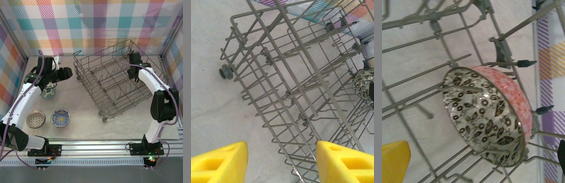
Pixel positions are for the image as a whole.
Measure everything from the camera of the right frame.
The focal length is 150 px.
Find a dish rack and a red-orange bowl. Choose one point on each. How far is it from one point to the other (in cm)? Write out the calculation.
Dish rack: at (501, 45), depth ≈ 19.8 cm
Red-orange bowl: at (487, 114), depth ≈ 21.0 cm
Offset across the image ≈ 9.4 cm
Depth offset = 21.0 − 19.8 = 1.2 cm
Distance = √(offset across the image² + depth offset²) = √(9.4² + 1.2²) = 9.5 cm
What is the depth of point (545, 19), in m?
0.415
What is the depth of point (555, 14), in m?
0.395
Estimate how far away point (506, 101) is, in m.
0.115
